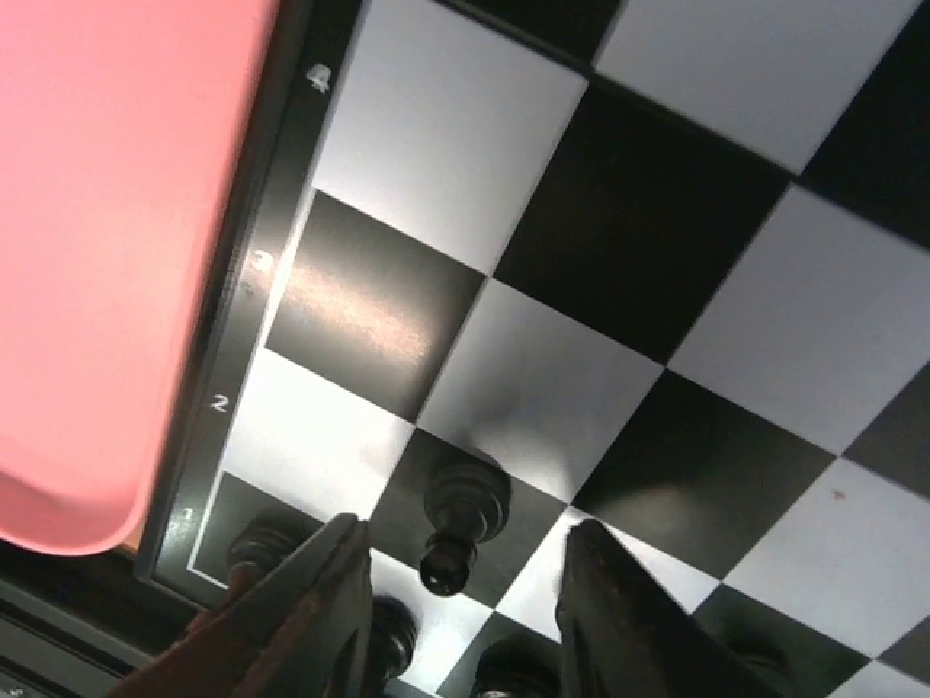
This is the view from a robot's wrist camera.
### How far does the hand have to reach forward to get level with the black pawn located at (467, 502), in cm?
0.8

### If the hand keeps moving straight where it points, how far until the fingertips are level with the pink tray located at (127, 95), in cm?
4.2

### Is the pink tray located at (127, 95) on the gripper's right or left side?
left

### What two moves in the plane normal to the approach direction would put the TCP in line with the black pawn located at (467, 502), in cm? Count right and up as positive.
[-0.1, +0.3]

### vertical offset, wrist-cam image, gripper line to the pink tray located at (127, 95)
In cm, please. Use signs: + is up.
+6.9

